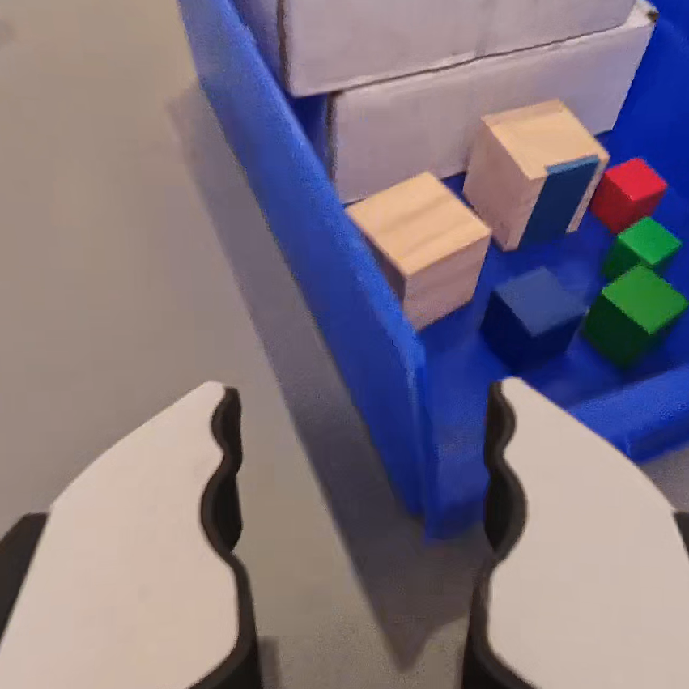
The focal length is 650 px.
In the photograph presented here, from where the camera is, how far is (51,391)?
245 mm

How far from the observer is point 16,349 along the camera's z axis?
257 millimetres

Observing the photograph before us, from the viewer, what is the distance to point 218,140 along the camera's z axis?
0.334m

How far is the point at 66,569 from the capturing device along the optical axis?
80 mm

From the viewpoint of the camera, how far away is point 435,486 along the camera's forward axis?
0.166 m

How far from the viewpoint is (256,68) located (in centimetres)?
19.9

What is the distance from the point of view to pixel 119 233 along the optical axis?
295 millimetres
